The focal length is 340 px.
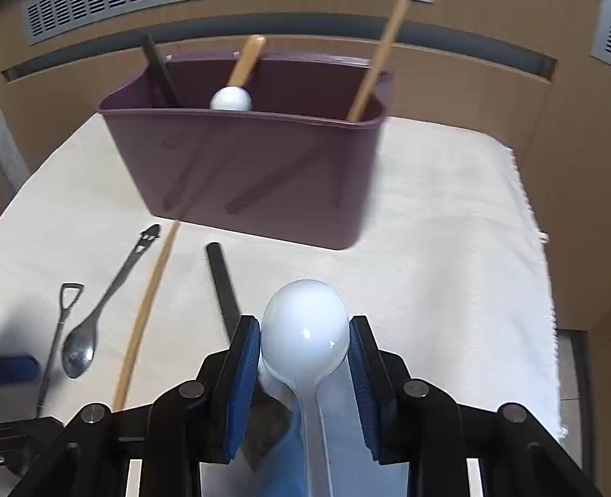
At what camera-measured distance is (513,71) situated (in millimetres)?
275

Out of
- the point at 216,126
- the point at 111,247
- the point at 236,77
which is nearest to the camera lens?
the point at 216,126

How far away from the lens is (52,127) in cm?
46.7

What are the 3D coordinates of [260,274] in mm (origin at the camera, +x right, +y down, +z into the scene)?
(-30, 18, 223)

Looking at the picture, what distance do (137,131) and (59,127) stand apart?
46.3 centimetres

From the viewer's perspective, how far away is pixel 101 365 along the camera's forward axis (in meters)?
0.177

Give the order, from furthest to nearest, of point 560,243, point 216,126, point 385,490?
point 560,243 > point 216,126 > point 385,490

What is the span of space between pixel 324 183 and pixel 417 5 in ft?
0.773

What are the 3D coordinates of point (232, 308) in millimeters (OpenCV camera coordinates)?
(-45, 37, 205)

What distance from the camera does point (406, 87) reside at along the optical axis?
1.072 feet

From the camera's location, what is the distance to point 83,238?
9.63 inches

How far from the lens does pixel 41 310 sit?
19.9 centimetres

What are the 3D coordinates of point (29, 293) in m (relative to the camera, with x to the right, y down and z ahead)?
(-0.229, 0.039, 0.208)

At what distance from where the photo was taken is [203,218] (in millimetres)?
245

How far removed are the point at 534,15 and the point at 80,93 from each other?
24.47 inches

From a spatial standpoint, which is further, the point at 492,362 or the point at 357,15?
the point at 357,15

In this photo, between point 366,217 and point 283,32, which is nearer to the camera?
point 366,217

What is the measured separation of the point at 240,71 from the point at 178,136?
2.72 inches

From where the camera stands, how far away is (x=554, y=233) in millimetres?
418

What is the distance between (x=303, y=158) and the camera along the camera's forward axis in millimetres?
176

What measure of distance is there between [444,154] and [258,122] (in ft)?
0.705

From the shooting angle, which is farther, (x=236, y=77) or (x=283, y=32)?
(x=283, y=32)

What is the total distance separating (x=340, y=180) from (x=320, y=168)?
0.013 m
